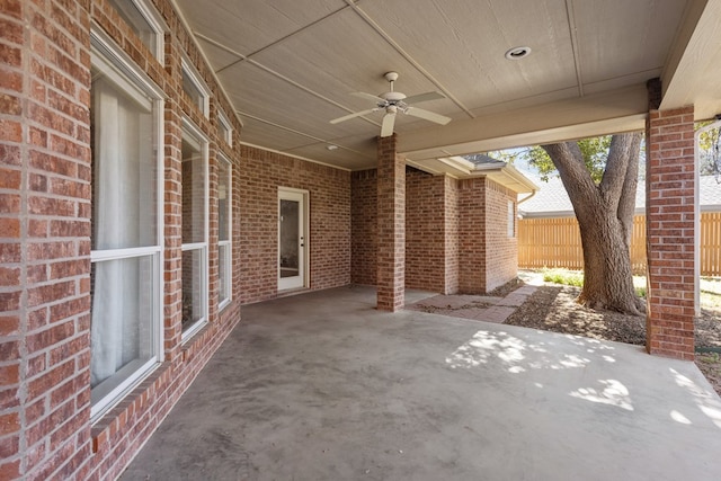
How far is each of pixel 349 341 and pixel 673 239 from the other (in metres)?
3.49

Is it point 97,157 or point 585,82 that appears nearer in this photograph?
point 97,157

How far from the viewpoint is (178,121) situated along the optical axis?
2588 millimetres

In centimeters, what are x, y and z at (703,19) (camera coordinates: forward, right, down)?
(218, 214, -138)

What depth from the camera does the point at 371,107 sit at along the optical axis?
14.6ft

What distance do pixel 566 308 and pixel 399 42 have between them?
5301 mm

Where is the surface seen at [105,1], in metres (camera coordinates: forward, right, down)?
(1.78, -1.30, -1.22)

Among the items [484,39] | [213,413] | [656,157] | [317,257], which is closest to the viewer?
[213,413]

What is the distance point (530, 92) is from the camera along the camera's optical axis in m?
3.93

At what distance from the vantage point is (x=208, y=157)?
357 cm

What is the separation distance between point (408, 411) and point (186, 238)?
235 cm

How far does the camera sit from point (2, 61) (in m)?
1.19

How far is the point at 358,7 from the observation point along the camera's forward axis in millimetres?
2531

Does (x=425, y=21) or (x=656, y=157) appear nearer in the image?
(x=425, y=21)

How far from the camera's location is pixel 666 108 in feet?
11.4

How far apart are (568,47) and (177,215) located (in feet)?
11.5

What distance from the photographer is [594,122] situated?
155 inches

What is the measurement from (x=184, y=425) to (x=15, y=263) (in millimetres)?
1546

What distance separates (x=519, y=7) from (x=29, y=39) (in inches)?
112

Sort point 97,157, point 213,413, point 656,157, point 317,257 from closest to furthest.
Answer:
1. point 97,157
2. point 213,413
3. point 656,157
4. point 317,257

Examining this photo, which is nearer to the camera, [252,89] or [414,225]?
[252,89]

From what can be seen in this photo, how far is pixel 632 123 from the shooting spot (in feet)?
12.8

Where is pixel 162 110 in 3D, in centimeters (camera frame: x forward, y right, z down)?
(242, -137, -90)
